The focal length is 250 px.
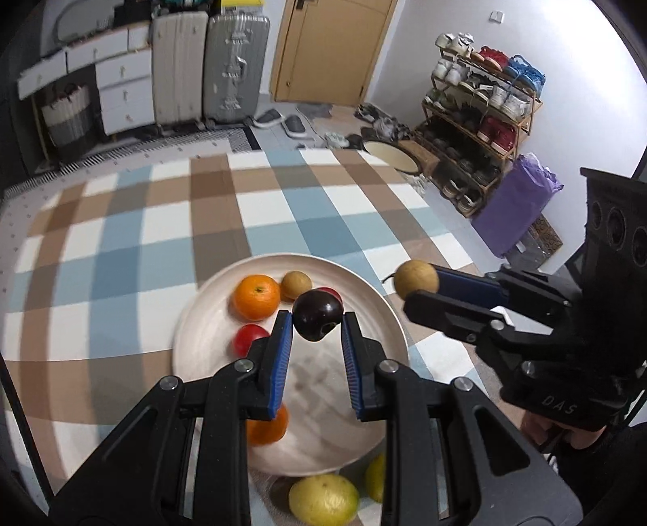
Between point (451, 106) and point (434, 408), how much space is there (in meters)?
1.69

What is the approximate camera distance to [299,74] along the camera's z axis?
5.622 feet

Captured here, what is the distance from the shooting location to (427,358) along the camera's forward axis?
0.23 metres

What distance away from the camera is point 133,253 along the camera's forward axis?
0.23 m

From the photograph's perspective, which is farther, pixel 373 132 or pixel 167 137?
pixel 373 132

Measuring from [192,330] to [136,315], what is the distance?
73 millimetres

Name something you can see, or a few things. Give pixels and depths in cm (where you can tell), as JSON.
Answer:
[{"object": "small tan fruit", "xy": [296, 284], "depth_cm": 22.6}, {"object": "small red fruit", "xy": [333, 292]}, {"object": "yellow-green citrus", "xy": [323, 499]}, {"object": "glossy dark purple plum", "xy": [318, 314], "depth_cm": 11.7}, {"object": "round cream ceramic plate", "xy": [384, 323], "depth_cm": 22.9}]

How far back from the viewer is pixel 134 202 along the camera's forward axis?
0.903ft

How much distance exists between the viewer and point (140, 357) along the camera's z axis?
169 millimetres

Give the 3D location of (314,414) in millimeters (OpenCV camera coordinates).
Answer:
(-1, 133, 176)

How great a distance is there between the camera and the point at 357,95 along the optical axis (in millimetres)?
2093

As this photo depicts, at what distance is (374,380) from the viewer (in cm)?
7.6

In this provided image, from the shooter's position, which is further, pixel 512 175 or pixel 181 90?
pixel 181 90

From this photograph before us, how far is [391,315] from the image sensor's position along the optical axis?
8.85 inches

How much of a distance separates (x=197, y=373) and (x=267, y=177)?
291mm

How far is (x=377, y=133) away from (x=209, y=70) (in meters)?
1.30

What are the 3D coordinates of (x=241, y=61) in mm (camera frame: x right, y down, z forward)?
(-421, -1081, 1046)

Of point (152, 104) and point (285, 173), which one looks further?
point (152, 104)
